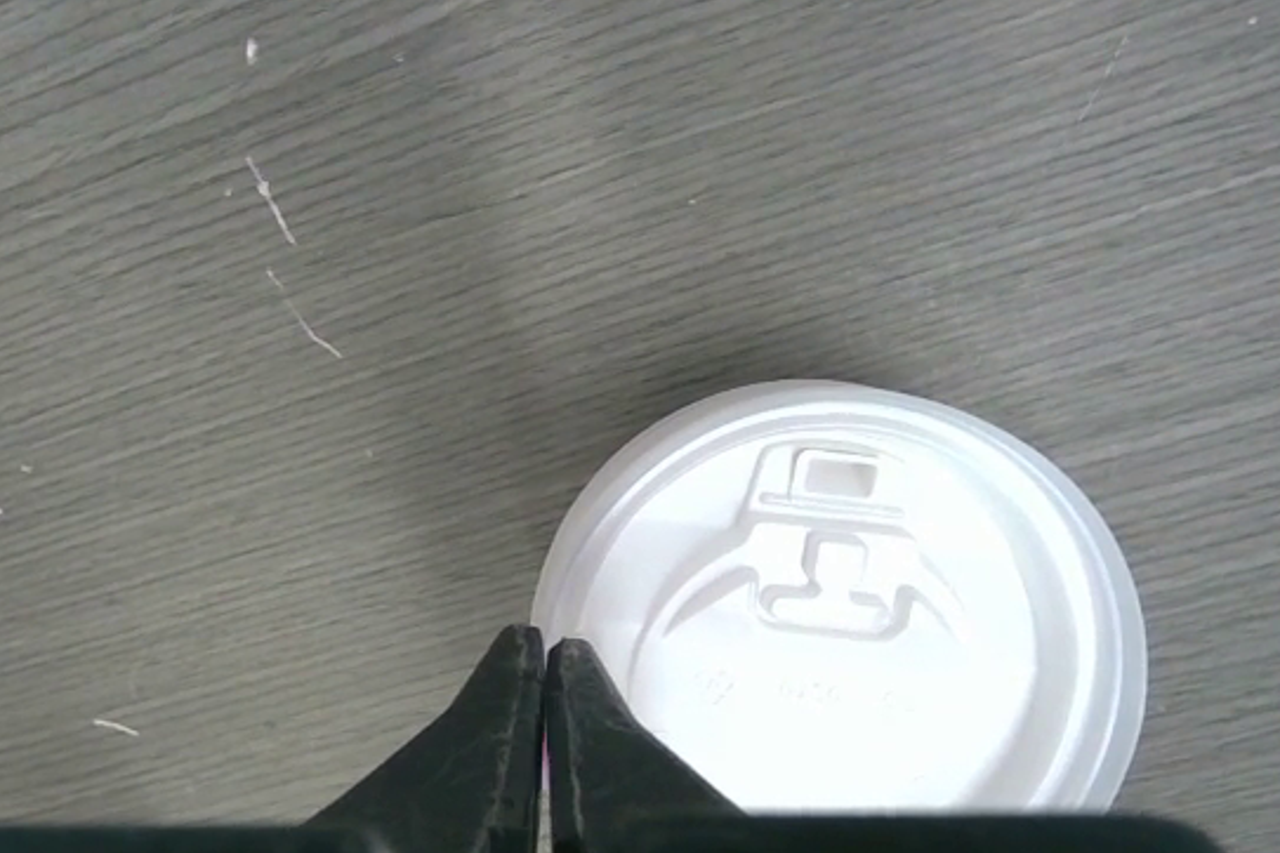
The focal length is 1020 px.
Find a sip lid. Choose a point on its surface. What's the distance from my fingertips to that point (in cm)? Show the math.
Where the fingertips would meet: pixel (542, 662), depth ≈ 14.9 cm
Sip lid: pixel (835, 573), depth ≈ 15.3 cm
Ahead = object depth − fingertip depth = 15.3 − 14.9 = 0.4 cm
Right of the fingertips ≈ 4.4 cm
Down from the fingertips ≈ -1.3 cm
Total distance = √(ahead² + right² + down²) = √(0.4² + 4.4² + (-1.3)²) = 4.6 cm
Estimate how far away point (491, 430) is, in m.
0.191
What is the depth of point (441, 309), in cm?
18.6
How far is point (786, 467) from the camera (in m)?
0.150
